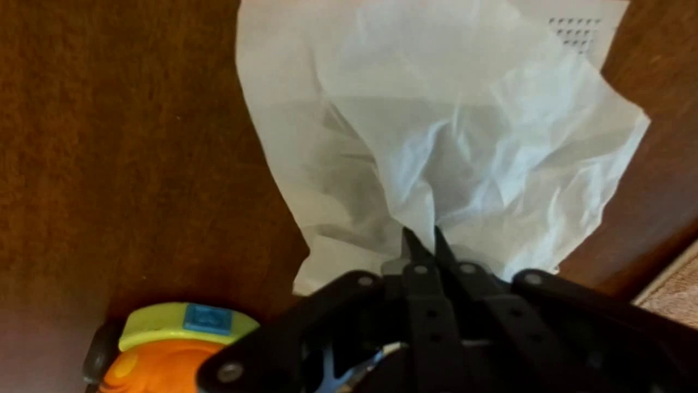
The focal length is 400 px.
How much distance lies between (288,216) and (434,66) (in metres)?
0.094

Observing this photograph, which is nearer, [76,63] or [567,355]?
[567,355]

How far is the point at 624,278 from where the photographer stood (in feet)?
0.809

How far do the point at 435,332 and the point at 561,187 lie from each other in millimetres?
110

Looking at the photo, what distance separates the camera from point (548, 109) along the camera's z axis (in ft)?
0.519

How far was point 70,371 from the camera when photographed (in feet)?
0.794

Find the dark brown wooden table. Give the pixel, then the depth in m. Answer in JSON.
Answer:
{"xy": [137, 164], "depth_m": 0.166}

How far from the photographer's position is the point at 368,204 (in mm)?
169

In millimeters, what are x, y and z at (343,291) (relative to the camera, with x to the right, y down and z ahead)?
(-2, 26, 115)

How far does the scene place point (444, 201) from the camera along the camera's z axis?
15.7 cm

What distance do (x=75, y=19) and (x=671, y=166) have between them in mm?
262

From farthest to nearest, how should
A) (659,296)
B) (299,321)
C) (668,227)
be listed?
(659,296)
(668,227)
(299,321)

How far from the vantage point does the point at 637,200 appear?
8.26 inches

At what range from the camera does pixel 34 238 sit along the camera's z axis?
0.597ft

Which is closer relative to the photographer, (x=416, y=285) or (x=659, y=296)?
(x=416, y=285)

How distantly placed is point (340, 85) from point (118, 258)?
13.9 centimetres

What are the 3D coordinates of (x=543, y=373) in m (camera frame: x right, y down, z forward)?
(0.036, 0.033, 0.076)

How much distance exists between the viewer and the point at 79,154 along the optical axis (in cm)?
16.1
